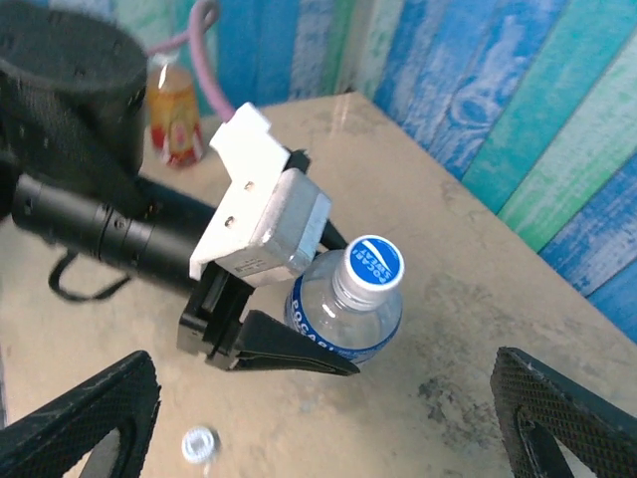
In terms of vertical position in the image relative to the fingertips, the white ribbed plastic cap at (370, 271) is further up.
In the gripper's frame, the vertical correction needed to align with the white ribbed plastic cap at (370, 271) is 2.4cm down.
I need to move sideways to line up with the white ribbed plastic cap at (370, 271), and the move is 2.1cm right.
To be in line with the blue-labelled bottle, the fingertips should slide 1.0cm right.
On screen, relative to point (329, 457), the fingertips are higher.
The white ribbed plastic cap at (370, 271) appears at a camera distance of 17.9cm.
